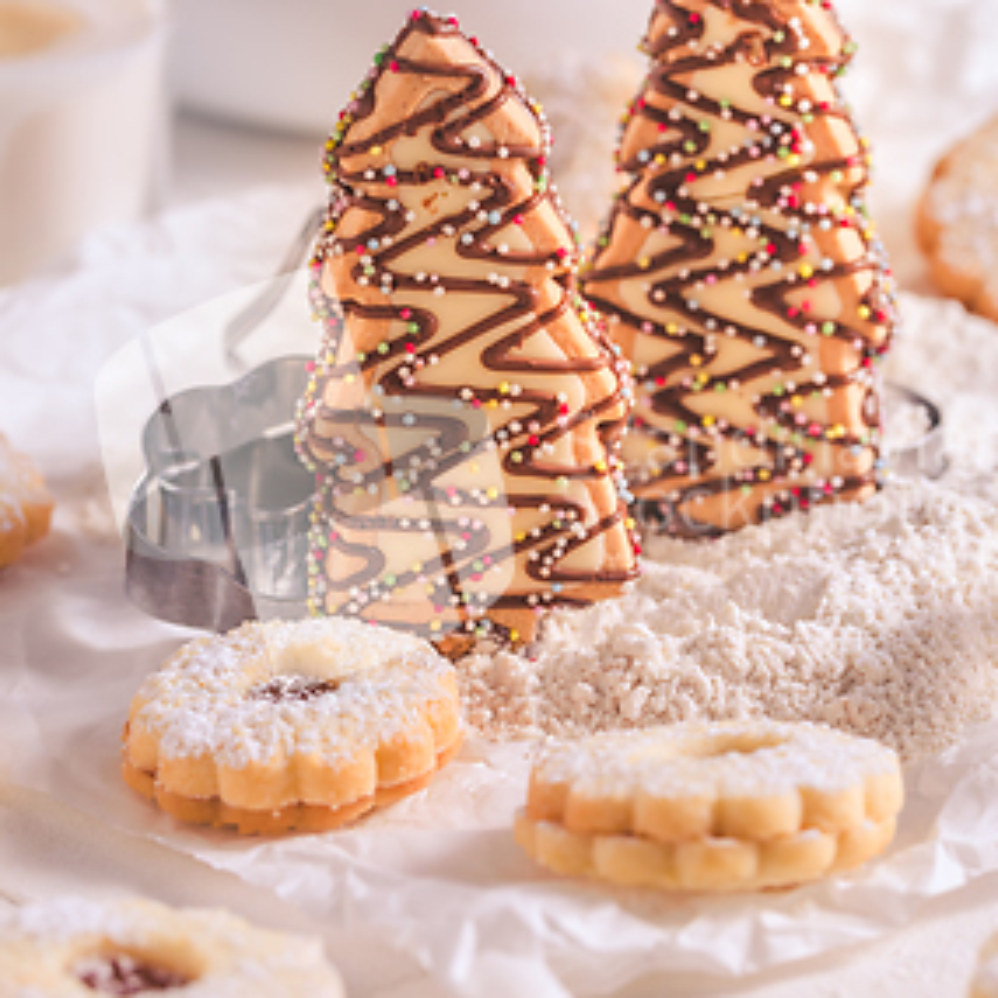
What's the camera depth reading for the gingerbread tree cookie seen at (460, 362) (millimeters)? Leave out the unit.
442
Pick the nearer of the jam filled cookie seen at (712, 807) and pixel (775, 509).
jam filled cookie seen at (712, 807)
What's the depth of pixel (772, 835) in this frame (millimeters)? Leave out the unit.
394
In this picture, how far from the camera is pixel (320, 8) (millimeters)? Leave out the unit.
613
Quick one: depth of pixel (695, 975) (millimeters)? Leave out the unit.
396
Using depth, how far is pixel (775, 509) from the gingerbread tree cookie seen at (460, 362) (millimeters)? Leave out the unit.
62
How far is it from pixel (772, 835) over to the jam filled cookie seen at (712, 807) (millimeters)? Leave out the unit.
8
